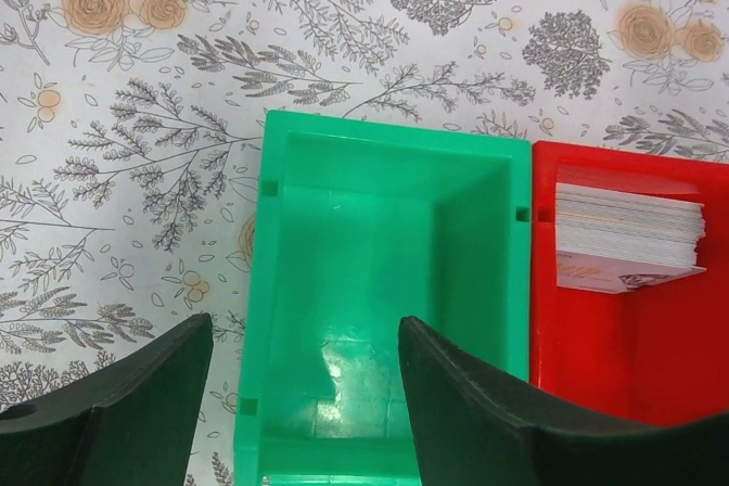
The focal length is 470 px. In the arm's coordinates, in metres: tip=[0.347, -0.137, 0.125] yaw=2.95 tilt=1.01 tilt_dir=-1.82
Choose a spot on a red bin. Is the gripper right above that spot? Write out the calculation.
Red bin: pixel (653, 353)
Where the gripper would land: (290, 327)
Offset right in the image ≈ 0.207 m
Offset up in the image ≈ -0.015 m
Image right, in the arm's axes = (cos(yaw), sin(yaw)) = (cos(2.95), sin(2.95)) = (-0.982, 0.190)
Image up, in the arm's axes = (-sin(yaw), cos(yaw)) = (-0.190, -0.982)
Move = offset right × image right + offset up × image up = 0.207 × (-0.982, 0.190) + (-0.015) × (-0.190, -0.982) = (-0.200, 0.054) m
Target = tip + move = (0.347, -0.137) + (-0.200, 0.054) = (0.147, -0.083) m
Length of the move = √((-0.200)² + 0.054²) = 0.207 m
Lined up (within 0.02 m)? 0.207 ≥ 0.02, so no
